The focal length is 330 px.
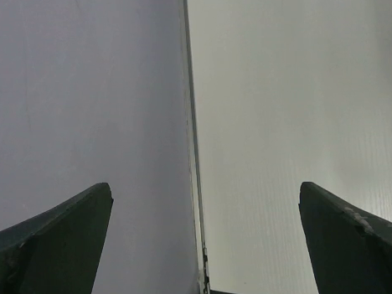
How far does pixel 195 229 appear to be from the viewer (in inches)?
19.46

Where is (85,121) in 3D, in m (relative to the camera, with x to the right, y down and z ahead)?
(-0.129, -0.030, 0.389)

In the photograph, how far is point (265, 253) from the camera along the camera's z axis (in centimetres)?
38.9

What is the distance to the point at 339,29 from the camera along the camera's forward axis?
343 millimetres

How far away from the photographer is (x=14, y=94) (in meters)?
0.33

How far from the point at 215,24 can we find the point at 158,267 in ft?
1.12

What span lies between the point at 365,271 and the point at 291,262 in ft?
1.01

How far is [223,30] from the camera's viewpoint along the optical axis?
0.43 m

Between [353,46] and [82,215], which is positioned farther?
[353,46]

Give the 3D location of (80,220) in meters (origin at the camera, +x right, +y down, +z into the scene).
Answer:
(-0.039, 0.025, 0.113)

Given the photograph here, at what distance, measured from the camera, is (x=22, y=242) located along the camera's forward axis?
0.273 ft

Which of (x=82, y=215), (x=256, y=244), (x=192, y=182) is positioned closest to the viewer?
(x=82, y=215)

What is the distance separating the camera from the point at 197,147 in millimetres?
465

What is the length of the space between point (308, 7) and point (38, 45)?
302 mm

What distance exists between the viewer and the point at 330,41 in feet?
1.14

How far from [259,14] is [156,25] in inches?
6.73

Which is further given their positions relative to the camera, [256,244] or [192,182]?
[192,182]
